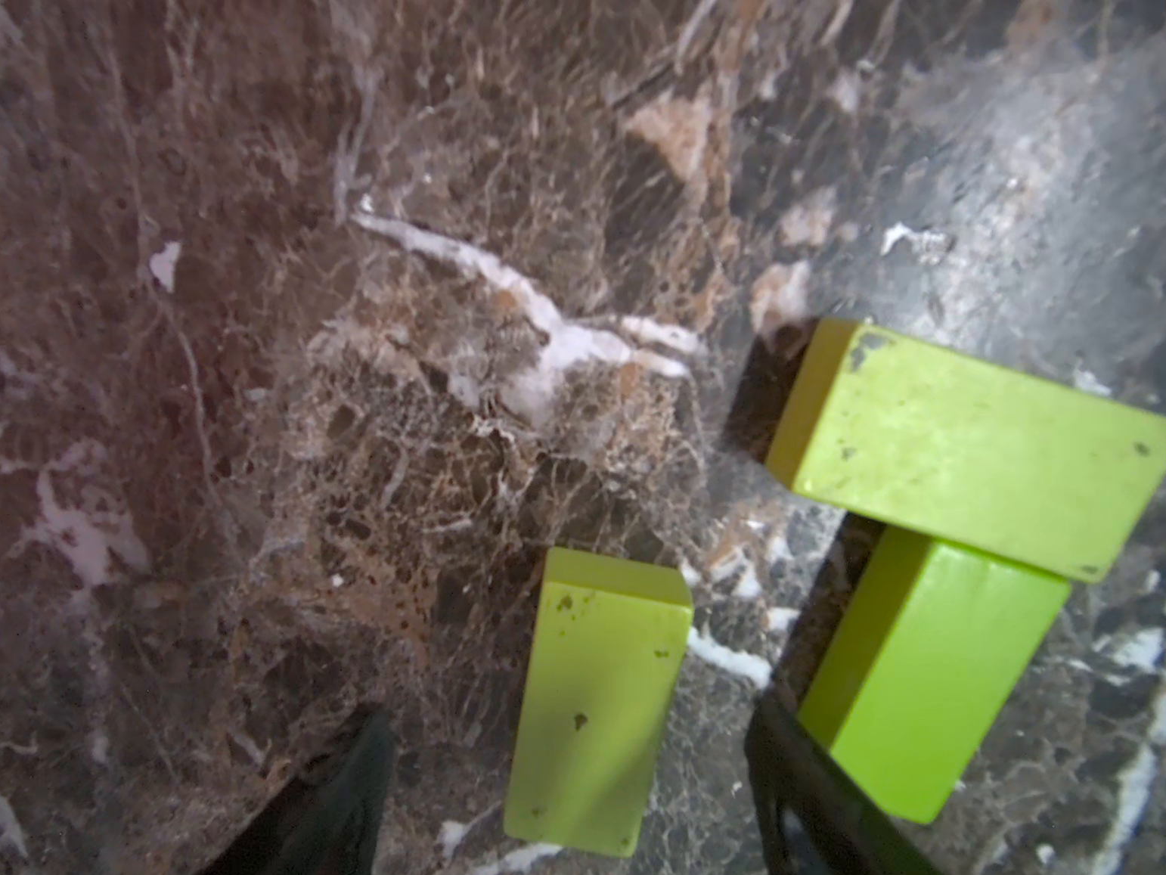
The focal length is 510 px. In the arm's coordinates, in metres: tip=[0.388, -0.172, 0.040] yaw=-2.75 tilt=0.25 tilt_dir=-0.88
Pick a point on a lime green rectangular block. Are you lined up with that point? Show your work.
Lime green rectangular block: pixel (597, 699)
Going straight down, the gripper lands at: (571, 695)
Error right in the picture ≈ 0.005 m
Error up in the picture ≈ -0.001 m
Picture right, in the arm's axes = (cos(yaw), sin(yaw)) = (cos(-2.75), sin(-2.75)) = (-0.924, -0.382)
Picture up, in the arm's axes = (-sin(yaw), cos(yaw)) = (0.382, -0.924)
Move = error right × picture right + error up × picture up = 0.005 × (-0.924, -0.382) + (-0.001) × (0.382, -0.924) = (-0.005, -0.001) m
New position = tip + move = (0.388, -0.172) + (-0.005, -0.001) = (0.383, -0.173) m
Length of the move = √((-0.005)² + (-0.001)²) = 0.005 m
Lined up (within 0.02 m)? 0.005 < 0.02, so yes
